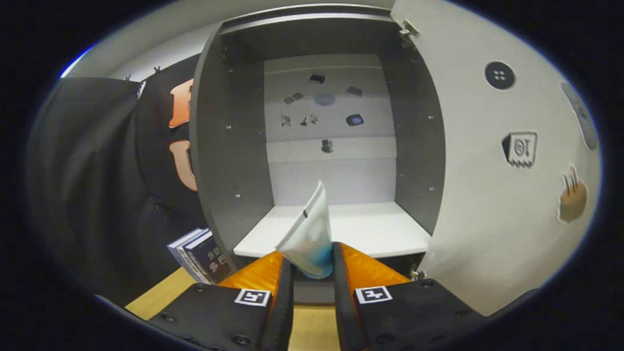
Determine the additional camera distance of the point at [176, 194] over the point at [319, 76]. [mm] Leave out the unit. -> 341
How far is the point at [230, 243] from me, looking through this camera? [mm] Leave out the unit. -> 305
Work out how far the point at [149, 195] is from the camera's viewpoint. [mm] Leave out the unit. -> 801
Give me the range from the camera to the point at [176, 218]. [mm] Leave out the unit. -> 842
Guess how far the point at [187, 117] is from the lens. [mm] Leave out the unit. -> 767
Estimate, in the real 3D scene, the distance from the point at [149, 195] to the point at [176, 218]. [mm] Leave out the unit. -> 222
Estimate the distance between the camera and the point at [174, 64]. [mm] Leave out the unit. -> 756
